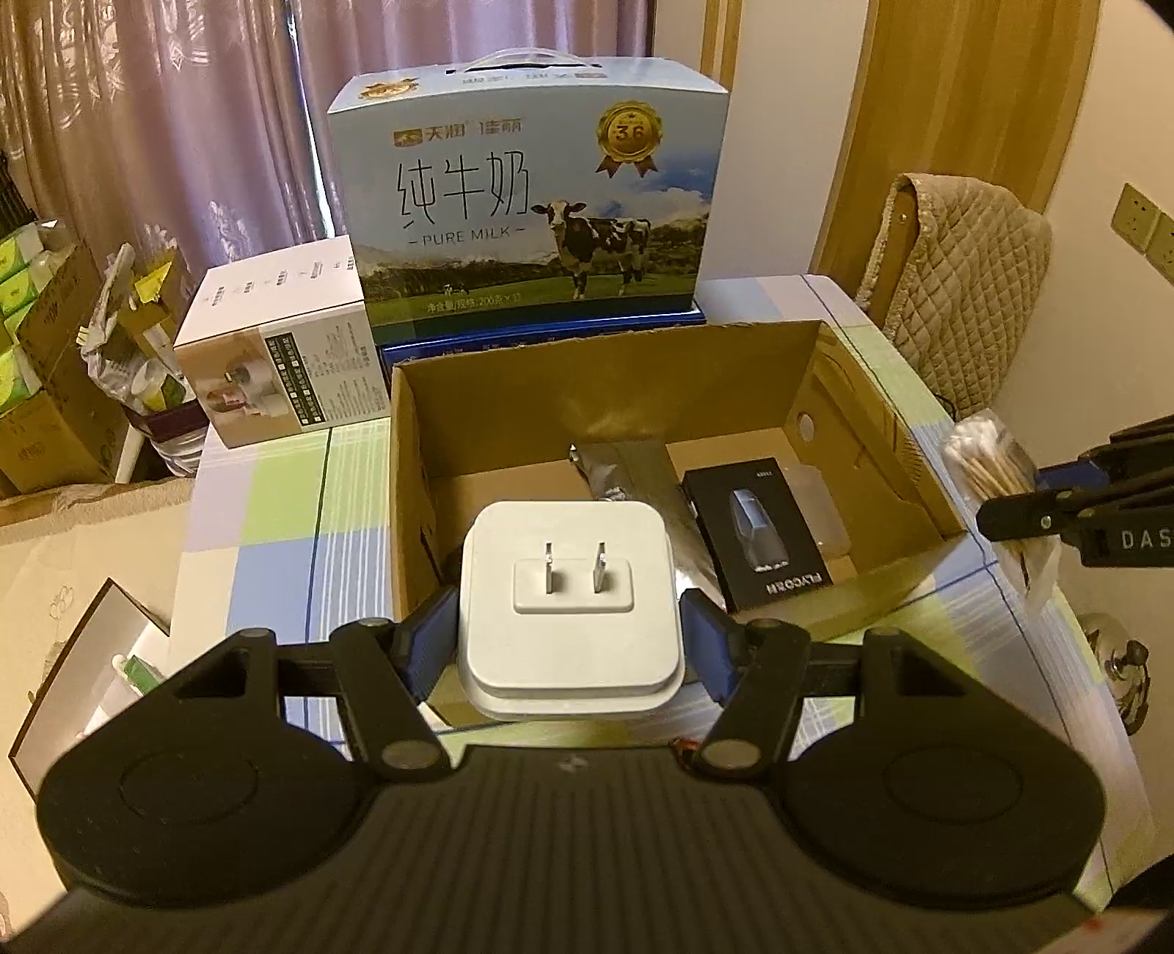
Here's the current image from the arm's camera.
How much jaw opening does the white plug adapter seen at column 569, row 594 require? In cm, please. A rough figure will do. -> 6
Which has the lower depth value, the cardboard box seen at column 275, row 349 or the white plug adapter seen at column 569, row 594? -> white plug adapter
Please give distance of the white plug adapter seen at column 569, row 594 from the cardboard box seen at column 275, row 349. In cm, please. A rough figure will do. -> 38
